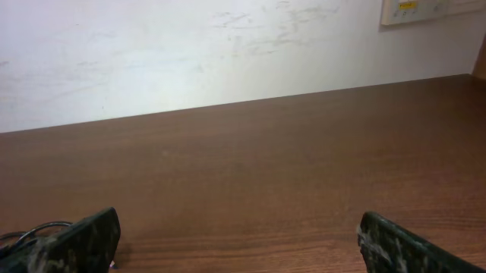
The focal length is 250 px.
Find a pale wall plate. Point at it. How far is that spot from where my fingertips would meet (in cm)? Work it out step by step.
Where the fingertips would meet: at (240, 225), depth ≈ 9.5 cm
Pale wall plate: at (425, 11), depth ≈ 51.5 cm
Ahead = object depth - fingertip depth = 51.5 - 9.5 = 42.0 cm
Right of the fingertips ≈ 39.0 cm
Down from the fingertips ≈ -29.6 cm
Distance = √(ahead² + right² + down²) = √(42.0² + 39.0² + (-29.6)²) = 64.5 cm
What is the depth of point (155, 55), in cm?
55.9
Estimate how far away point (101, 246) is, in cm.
8.2
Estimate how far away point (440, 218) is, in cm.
27.0
